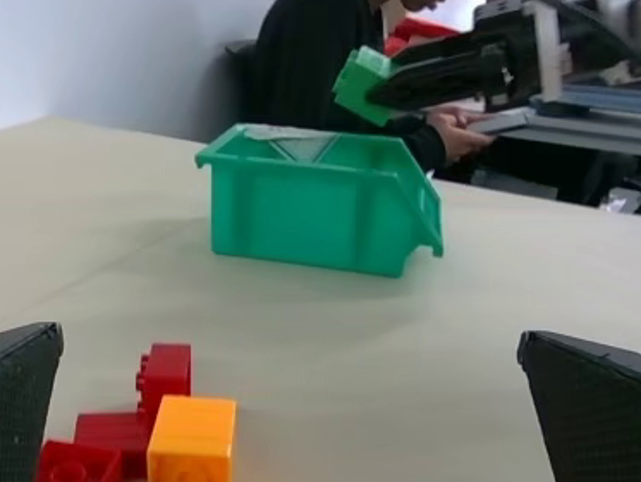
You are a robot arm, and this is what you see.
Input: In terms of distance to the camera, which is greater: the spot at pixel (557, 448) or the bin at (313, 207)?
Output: The bin at (313, 207)
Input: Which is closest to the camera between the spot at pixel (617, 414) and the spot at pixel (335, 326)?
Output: The spot at pixel (617, 414)
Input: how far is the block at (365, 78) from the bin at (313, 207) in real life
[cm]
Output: 9.0 cm
